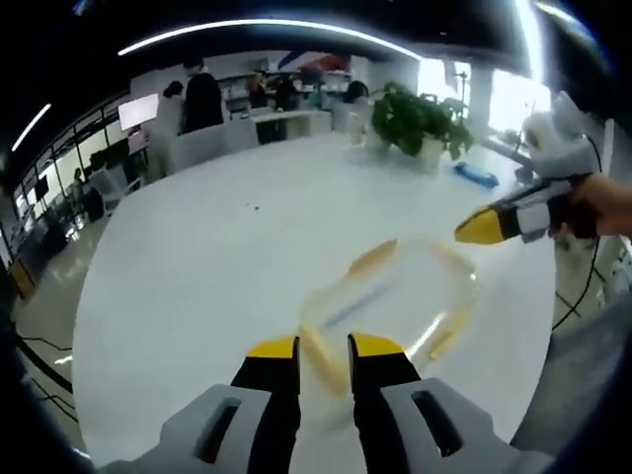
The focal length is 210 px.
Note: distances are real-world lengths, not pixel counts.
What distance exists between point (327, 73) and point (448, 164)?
189.26 inches

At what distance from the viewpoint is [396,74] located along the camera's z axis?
3783 millimetres

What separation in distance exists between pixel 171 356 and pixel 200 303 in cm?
8.8

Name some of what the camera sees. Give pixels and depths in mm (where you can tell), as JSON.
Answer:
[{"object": "clear plastic food container", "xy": [390, 296]}, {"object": "white table", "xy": [217, 247], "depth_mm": 331}]

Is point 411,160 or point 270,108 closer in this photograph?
point 411,160

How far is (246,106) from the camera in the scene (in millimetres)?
3692

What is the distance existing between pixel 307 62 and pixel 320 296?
5323 mm

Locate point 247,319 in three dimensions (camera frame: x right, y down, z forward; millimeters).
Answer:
(-89, 97, 225)

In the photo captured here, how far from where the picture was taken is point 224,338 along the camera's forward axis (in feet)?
0.67

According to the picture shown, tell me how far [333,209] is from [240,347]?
30.2cm

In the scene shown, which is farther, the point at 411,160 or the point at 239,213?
the point at 411,160

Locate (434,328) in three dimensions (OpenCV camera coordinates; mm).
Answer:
(131, 106, 204)

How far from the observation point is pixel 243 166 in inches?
26.78

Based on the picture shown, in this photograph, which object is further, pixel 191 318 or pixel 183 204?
pixel 183 204

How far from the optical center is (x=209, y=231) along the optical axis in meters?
0.37

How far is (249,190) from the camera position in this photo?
19.96 inches

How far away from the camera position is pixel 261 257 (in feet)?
1.02

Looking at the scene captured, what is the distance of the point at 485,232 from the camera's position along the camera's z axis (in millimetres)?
144
